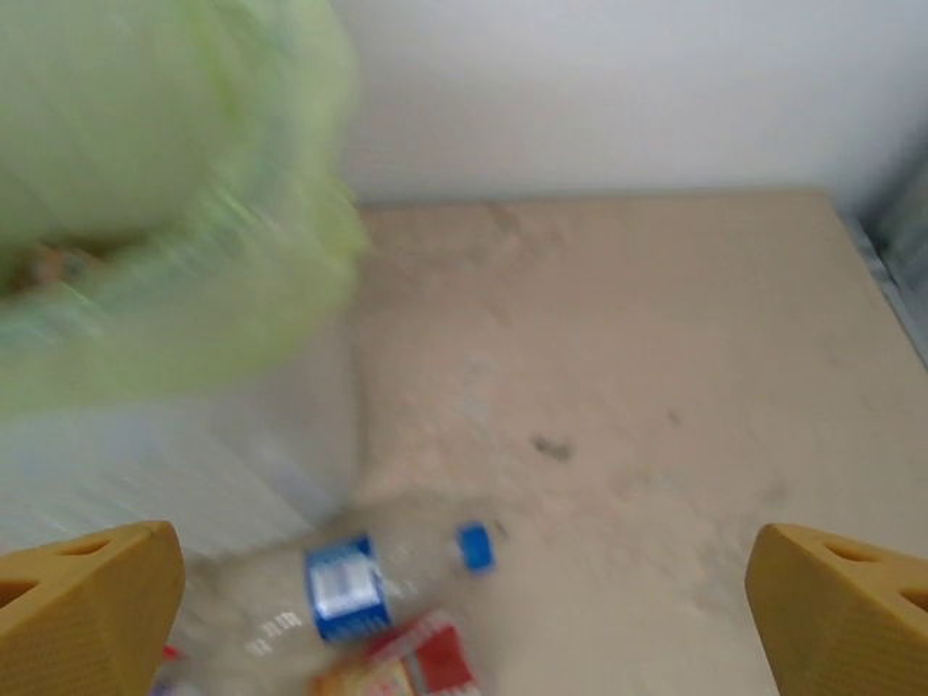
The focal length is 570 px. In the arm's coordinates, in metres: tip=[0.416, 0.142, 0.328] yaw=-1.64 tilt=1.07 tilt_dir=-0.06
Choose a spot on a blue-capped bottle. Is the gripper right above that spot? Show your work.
Blue-capped bottle: pixel (345, 587)
Where the gripper would land: (477, 678)
Gap right in the image ≈ -0.076 m
Gap up in the image ≈ 0.045 m
Image right, in the arm's axes = (cos(yaw), sin(yaw)) = (cos(-1.64), sin(-1.64)) = (-0.069, -0.998)
Image up, in the arm's axes = (-sin(yaw), cos(yaw)) = (0.998, -0.069)
Move = gap right × image right + gap up × image up = -0.076 × (-0.069, -0.998) + 0.045 × (0.998, -0.069) = (0.050, 0.073) m
Target = tip + move = (0.416, 0.142) + (0.050, 0.073) = (0.466, 0.215) m
Length of the move = √(0.050² + 0.073²) = 0.088 m
Lined up (within 0.02 m)? 0.088 ≥ 0.02, so no
